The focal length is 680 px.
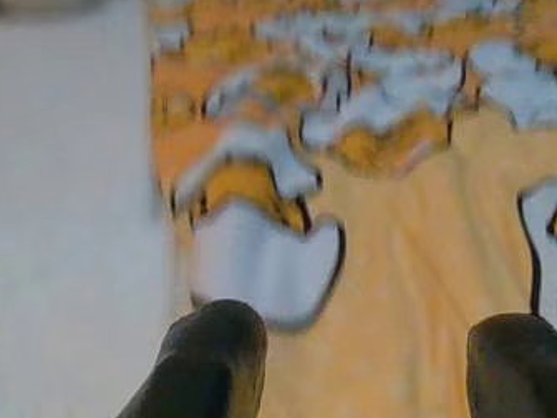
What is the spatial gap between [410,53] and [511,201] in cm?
39.5

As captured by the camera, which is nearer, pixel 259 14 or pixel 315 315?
pixel 315 315

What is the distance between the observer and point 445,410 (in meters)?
0.327

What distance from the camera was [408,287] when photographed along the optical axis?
1.298ft

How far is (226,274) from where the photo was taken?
1.306 feet

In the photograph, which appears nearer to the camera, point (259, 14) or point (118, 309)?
point (118, 309)

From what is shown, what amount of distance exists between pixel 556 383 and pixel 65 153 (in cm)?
63.8

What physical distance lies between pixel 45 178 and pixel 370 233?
1.045 feet

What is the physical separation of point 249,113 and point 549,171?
0.880 ft

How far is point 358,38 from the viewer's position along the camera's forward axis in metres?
0.910

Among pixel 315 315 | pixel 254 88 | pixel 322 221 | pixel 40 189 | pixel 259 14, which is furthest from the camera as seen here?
pixel 259 14

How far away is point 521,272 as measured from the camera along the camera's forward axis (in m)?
0.404

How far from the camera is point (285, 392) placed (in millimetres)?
336

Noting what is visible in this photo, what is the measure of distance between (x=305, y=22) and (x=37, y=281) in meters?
0.655

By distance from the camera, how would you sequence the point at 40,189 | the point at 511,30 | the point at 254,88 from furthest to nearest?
the point at 511,30
the point at 254,88
the point at 40,189

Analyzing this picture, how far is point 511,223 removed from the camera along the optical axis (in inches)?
17.80

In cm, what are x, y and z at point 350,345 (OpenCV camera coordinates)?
(3.9, 7.5, 36.1)

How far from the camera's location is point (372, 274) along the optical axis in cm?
41.1

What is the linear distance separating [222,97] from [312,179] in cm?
23.7

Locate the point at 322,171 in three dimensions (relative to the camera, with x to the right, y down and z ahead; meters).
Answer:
(0.035, -0.028, 0.540)

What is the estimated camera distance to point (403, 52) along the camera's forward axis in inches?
33.11

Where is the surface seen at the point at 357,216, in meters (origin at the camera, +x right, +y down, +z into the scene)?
(0.055, 0.006, 0.472)
